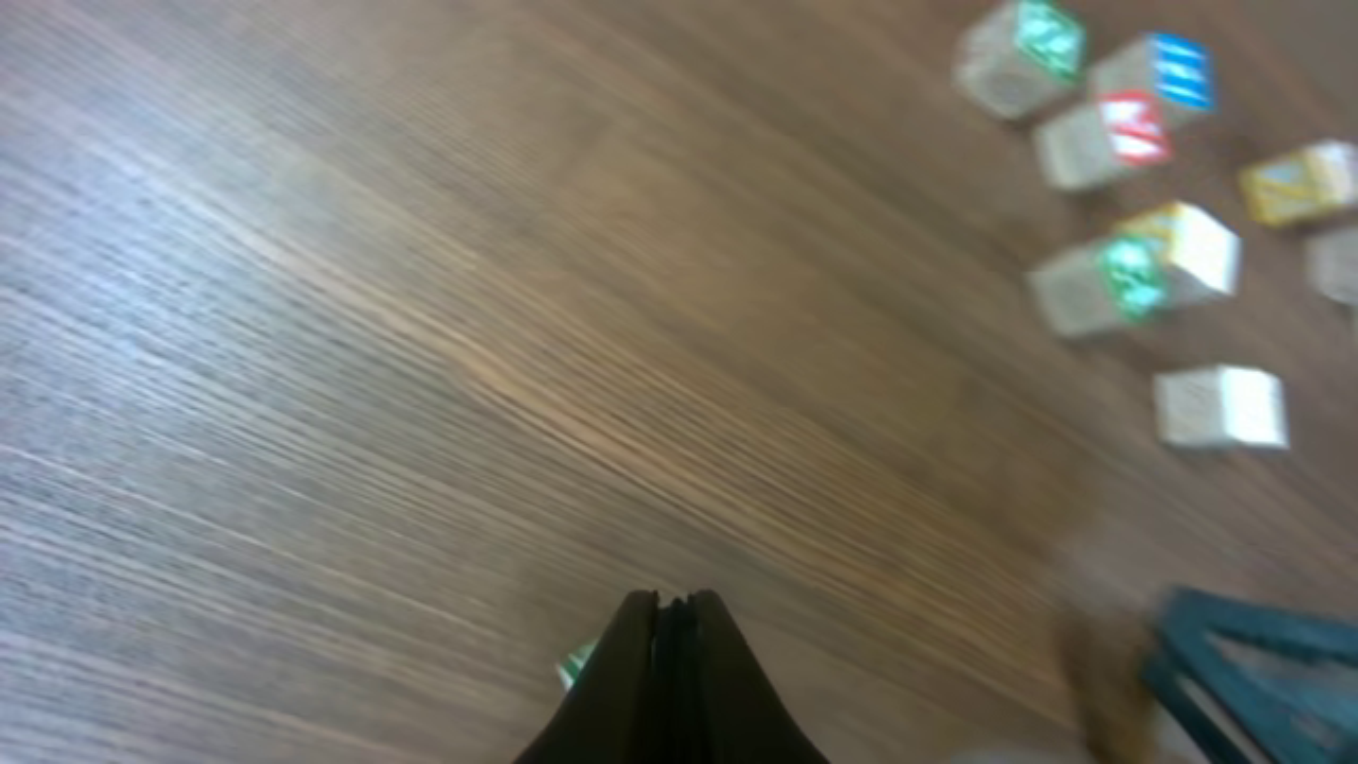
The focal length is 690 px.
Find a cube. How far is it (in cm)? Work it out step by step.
Position in the image: (1219, 402)
Opposite edges: (1221, 366), (1221, 446)
Apparent size = 446 - 366 = 80 px
Actual size: about 3.3 cm
Depth = focal length * actual size / apparent size = 690 * 3.3 / 80 = 28.5 cm
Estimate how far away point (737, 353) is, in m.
0.23
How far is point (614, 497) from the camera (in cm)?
20.7
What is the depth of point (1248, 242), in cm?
33.9
